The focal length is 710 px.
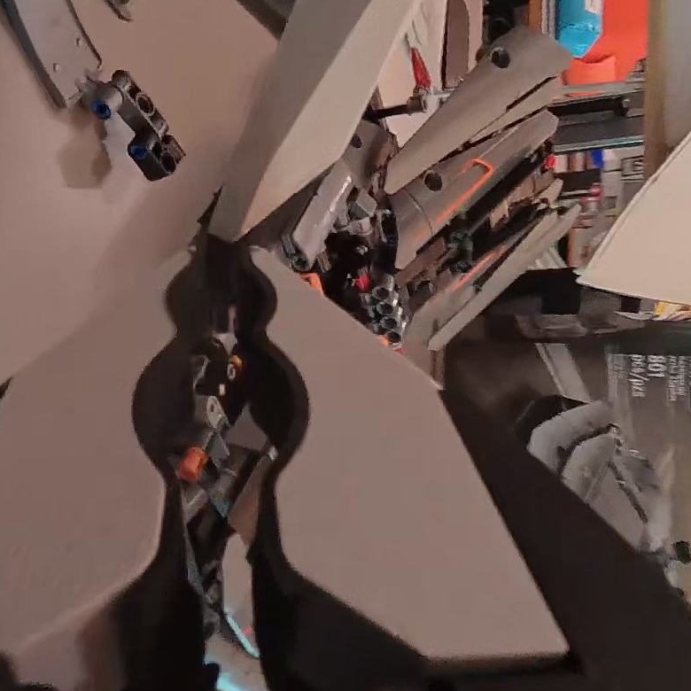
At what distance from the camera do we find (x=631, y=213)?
447 mm

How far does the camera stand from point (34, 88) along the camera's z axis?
0.579 feet

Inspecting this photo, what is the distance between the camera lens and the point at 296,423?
3.63 inches

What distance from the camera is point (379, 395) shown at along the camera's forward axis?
0.315 feet

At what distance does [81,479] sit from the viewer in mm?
77
